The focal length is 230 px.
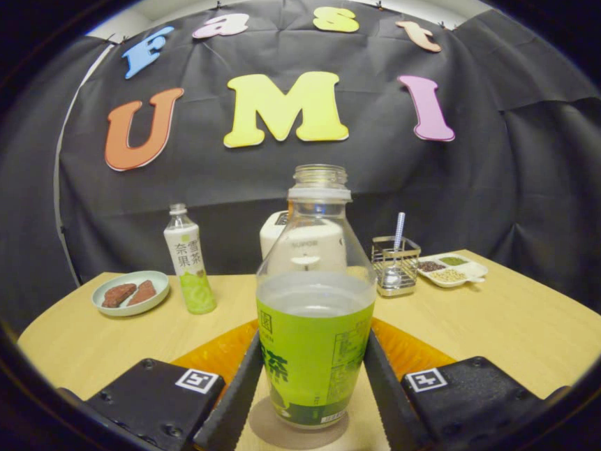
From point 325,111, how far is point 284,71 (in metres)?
0.218

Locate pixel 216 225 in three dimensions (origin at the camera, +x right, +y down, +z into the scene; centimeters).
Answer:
(-23.0, 0.0, 58.3)

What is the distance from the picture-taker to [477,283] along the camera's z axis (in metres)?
0.356

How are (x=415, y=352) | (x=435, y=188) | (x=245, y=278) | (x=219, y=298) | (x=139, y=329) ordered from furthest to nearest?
(x=435, y=188), (x=245, y=278), (x=219, y=298), (x=139, y=329), (x=415, y=352)

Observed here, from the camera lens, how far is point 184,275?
333 millimetres

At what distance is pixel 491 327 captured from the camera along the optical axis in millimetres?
212

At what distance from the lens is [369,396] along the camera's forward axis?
0.480ft

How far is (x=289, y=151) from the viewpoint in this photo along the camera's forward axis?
1.880ft

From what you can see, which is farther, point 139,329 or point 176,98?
point 176,98

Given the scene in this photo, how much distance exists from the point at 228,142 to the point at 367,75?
0.502 meters

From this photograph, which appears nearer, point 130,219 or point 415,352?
point 415,352

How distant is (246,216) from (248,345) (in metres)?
0.508

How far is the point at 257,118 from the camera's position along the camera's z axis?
21.89 inches

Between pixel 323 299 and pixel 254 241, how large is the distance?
0.528m

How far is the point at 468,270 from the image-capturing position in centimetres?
39.1

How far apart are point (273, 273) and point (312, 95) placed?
2.134 feet

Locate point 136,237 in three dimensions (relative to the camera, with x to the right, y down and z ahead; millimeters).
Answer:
(-511, 38, 557)

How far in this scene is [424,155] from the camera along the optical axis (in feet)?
1.891

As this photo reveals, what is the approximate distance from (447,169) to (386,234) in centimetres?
32.4

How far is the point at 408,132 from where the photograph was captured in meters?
0.564

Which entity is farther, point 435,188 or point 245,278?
point 435,188

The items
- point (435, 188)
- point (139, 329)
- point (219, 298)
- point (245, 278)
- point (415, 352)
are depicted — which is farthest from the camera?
point (435, 188)

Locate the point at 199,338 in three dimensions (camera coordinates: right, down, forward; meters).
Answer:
(-0.160, 0.197, 0.280)
